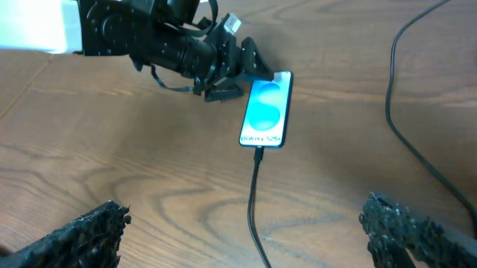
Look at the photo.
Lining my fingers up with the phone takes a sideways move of 4.7 cm right.
